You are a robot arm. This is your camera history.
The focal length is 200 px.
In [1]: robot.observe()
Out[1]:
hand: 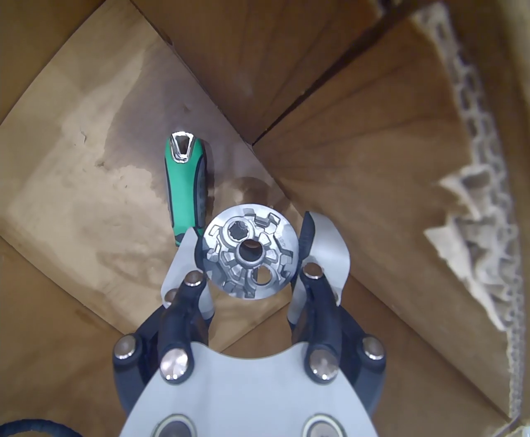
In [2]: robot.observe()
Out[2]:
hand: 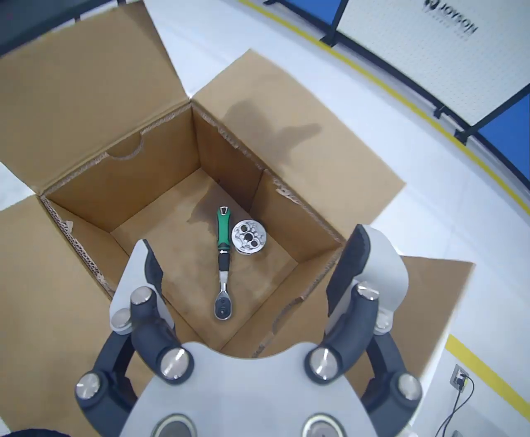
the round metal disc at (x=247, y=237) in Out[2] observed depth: 32.7 centimetres
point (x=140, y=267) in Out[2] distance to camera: 9.2 centimetres
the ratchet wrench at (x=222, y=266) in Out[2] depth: 34.1 centimetres
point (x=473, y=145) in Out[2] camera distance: 165.0 centimetres
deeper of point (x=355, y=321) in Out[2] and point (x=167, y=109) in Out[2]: Point (x=167, y=109) in Out[2]
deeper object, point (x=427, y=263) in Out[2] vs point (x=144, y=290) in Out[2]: Point (x=427, y=263) in Out[2]
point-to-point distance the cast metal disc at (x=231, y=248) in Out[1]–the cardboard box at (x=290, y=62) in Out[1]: 8.7 centimetres
